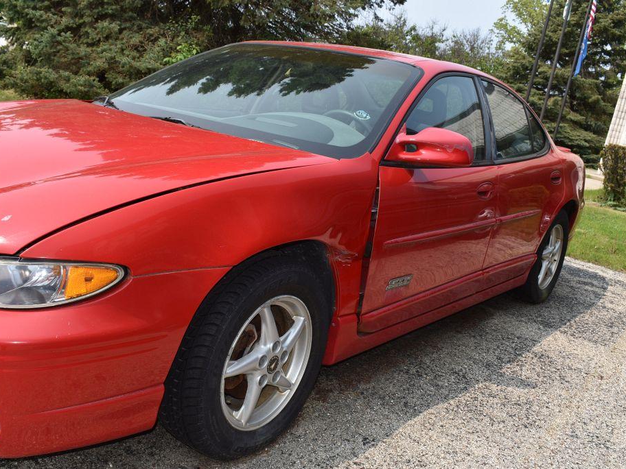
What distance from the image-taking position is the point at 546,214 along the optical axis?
4.35 meters

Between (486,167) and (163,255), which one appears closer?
(163,255)

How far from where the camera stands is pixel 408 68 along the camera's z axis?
10.5 feet

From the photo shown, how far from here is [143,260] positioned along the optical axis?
1.78m

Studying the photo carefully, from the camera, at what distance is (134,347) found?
5.89 ft

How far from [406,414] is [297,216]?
3.94 ft

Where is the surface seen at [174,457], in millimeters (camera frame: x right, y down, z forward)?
(-503, 806, 2321)

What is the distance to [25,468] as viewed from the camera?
2157 millimetres

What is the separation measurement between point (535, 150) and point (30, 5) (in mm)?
11175

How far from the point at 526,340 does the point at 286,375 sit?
7.34 ft

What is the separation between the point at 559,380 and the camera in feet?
11.8

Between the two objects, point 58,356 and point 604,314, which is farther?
point 604,314

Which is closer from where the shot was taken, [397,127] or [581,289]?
[397,127]

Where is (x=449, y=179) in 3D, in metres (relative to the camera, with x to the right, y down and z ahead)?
(0.65, -0.26, 3.06)

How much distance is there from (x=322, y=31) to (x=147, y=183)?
1137 cm

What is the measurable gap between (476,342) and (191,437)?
2.36m

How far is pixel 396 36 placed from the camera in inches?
1624

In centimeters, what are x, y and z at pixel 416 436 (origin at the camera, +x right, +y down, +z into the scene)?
(44, 85, 273)

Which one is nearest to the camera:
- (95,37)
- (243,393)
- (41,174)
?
(41,174)

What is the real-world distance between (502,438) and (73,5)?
38.8ft

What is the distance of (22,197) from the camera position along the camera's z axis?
5.93 ft

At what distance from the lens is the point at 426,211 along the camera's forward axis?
9.45 ft

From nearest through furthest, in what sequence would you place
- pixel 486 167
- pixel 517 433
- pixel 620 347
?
pixel 517 433 < pixel 486 167 < pixel 620 347
